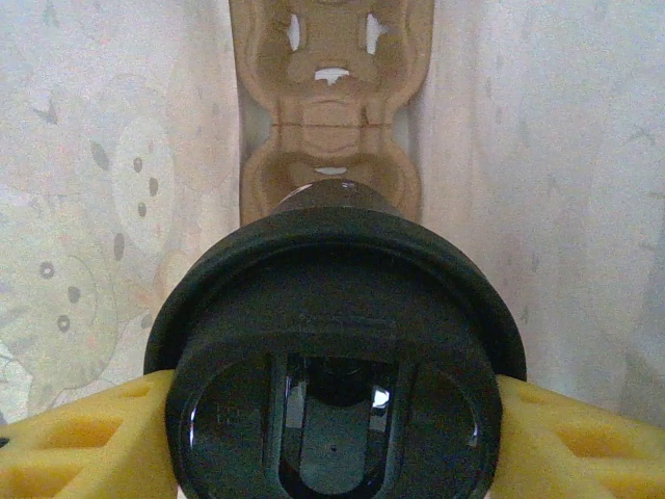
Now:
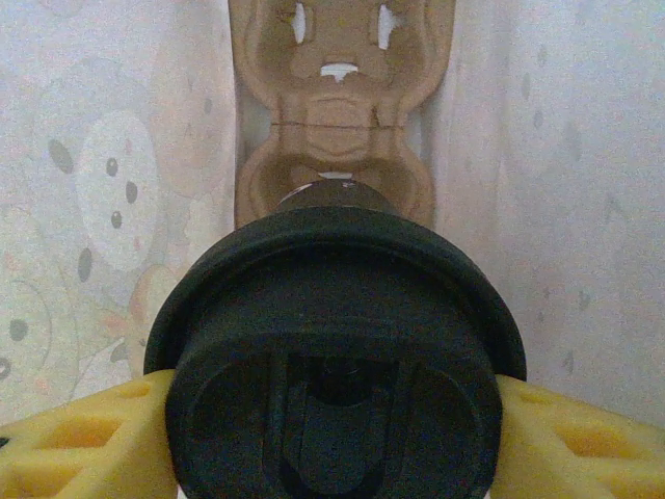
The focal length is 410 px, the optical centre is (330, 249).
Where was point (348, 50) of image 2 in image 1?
[339, 56]
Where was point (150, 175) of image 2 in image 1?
[167, 171]
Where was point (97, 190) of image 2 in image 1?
[127, 184]
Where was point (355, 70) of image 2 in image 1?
[346, 73]
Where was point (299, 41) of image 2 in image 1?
[295, 49]
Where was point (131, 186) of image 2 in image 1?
[153, 181]
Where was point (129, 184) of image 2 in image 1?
[151, 179]
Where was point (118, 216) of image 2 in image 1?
[143, 207]
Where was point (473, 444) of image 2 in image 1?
moved
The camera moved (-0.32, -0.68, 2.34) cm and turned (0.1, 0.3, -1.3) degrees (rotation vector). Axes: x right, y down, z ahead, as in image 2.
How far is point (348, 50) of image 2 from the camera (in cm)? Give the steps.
In image 1: (339, 56)
Lens distortion: small
Without the rotation = (339, 56) rotated by (-0.1, -0.3, 1.3) degrees = (341, 57)
Parallax in x = 341 − 348 = -7 px, too small to triangulate
Depth by eye ≈ 23.8 cm
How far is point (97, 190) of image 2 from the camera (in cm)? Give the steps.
In image 1: (127, 184)
Lens distortion: small
Without the rotation = (127, 184) rotated by (-0.1, -0.3, 1.3) degrees = (126, 180)
Parallax in x = 126 − 97 = 29 px
Pixels from centre = 126 − 330 = -204 px
Depth = (focal length × move right − pixels from centre × move ahead) ÷ parallax = (410 × (-0.32) − (-204) × 2.34) ÷ 29 = (-131.2 − (-477.36)) ÷ 29 = 346.16 ÷ 29 = 11.9 cm
